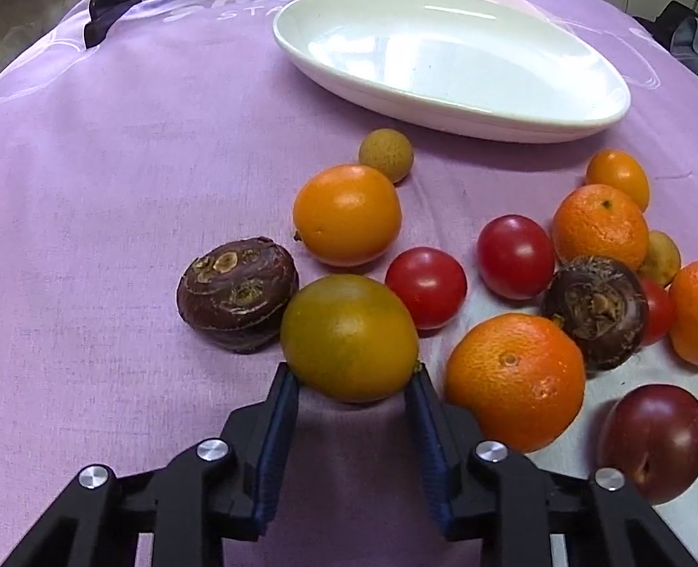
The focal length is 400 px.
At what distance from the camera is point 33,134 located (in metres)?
0.202

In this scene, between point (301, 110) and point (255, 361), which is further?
point (301, 110)

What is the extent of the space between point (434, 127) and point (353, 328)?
4.92 inches

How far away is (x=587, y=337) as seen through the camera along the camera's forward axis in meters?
0.116

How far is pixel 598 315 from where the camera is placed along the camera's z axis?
0.114 meters

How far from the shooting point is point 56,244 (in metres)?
0.153

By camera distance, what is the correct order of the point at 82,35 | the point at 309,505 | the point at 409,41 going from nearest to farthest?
the point at 309,505
the point at 409,41
the point at 82,35

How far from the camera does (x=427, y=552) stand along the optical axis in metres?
0.097

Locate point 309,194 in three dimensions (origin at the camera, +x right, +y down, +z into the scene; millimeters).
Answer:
(-14, -31, 136)

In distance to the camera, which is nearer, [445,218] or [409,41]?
[445,218]

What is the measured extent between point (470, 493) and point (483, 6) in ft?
1.286

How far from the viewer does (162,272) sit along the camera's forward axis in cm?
14.8

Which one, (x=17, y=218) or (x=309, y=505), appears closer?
(x=309, y=505)

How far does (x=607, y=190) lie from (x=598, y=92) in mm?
153

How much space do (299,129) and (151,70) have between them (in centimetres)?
15.1

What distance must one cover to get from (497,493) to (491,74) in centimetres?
27.3

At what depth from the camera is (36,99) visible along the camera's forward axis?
0.230 m

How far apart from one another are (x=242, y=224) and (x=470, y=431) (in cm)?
12.2

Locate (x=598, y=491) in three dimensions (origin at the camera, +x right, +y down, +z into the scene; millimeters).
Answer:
(49, 41, 60)

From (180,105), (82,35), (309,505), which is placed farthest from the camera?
(82,35)

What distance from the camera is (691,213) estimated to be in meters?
0.188

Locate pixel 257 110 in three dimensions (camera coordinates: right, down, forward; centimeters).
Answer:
(-5.3, -9.9, 21.1)

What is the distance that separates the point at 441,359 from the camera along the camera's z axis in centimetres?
13.3
